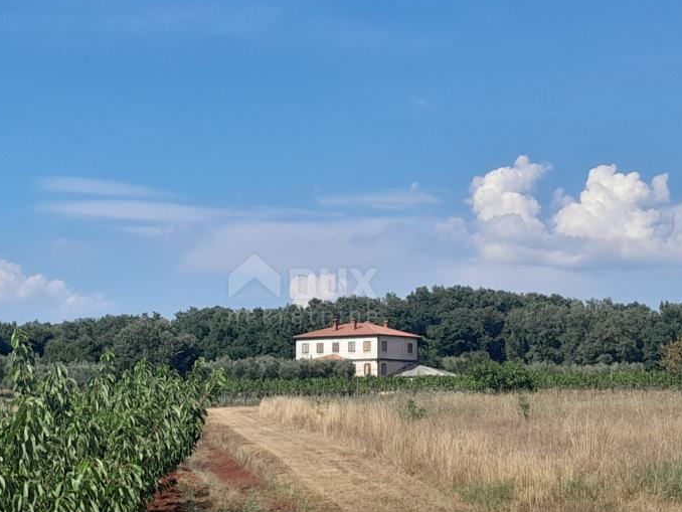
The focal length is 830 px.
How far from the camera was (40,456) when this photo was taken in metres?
5.70

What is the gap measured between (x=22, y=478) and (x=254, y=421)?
2930cm

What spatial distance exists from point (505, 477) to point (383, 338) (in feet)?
217

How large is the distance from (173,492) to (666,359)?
4165 centimetres

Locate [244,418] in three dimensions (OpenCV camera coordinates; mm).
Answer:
(-4228, 7180, 36207)

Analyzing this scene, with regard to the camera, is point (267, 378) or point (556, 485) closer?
point (556, 485)

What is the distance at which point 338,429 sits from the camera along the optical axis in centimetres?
2452

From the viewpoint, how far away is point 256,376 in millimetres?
63008

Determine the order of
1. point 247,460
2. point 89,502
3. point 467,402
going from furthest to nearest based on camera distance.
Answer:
point 467,402, point 247,460, point 89,502

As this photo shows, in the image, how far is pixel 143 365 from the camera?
445 inches

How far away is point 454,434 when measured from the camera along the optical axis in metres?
18.7

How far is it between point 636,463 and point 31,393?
33.5 ft

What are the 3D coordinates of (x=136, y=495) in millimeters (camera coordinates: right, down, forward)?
(-1523, 1783, 6065)

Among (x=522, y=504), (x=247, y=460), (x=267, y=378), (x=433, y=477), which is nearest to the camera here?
(x=522, y=504)

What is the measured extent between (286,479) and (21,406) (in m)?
11.8

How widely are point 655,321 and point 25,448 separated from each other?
268ft

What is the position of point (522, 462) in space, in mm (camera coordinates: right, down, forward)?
(2861, 3257, 13139)

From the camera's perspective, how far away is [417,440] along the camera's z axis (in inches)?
707

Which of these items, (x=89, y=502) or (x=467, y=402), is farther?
(x=467, y=402)

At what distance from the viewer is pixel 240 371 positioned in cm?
6334

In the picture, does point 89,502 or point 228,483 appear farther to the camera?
point 228,483

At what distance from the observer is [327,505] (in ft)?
43.5

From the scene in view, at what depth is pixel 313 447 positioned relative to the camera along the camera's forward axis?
22436 mm
